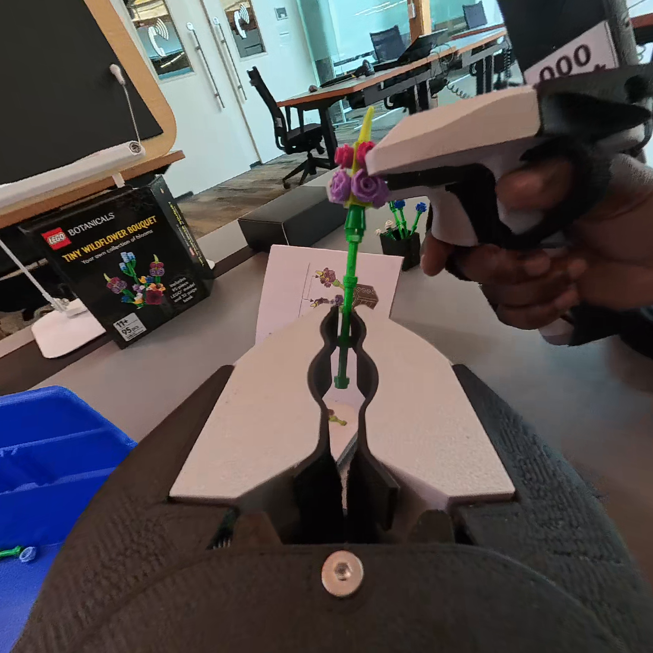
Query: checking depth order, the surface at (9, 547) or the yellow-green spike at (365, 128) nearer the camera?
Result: the yellow-green spike at (365, 128)
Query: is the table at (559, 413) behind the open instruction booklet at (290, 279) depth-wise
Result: no
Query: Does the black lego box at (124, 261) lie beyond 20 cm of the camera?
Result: yes
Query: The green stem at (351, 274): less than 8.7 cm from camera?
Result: no
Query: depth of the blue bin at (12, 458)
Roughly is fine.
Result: roughly 17 cm
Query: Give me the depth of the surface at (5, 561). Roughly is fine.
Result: roughly 21 cm
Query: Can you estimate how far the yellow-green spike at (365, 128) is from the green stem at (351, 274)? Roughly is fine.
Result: roughly 5 cm
